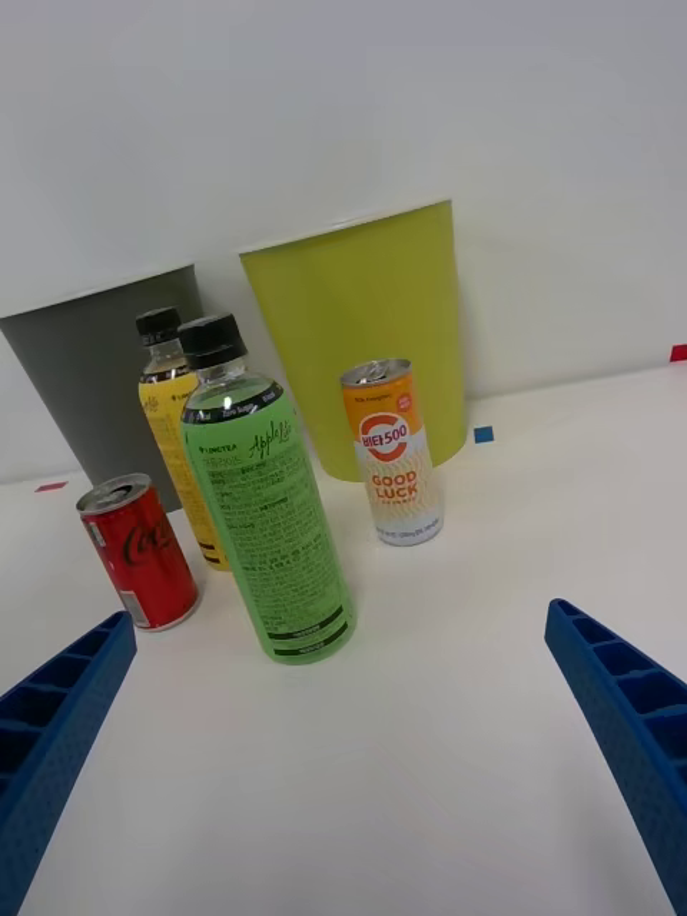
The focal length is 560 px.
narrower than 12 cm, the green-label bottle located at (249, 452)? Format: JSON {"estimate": true}
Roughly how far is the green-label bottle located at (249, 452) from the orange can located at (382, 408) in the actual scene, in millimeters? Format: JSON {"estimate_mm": 128}
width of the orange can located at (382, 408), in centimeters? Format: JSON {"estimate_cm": 5.0}
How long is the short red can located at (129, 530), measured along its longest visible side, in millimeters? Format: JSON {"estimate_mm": 115}
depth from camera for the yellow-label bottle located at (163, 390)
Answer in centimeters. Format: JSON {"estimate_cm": 39.5}
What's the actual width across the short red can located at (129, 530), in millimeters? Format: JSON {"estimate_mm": 51}
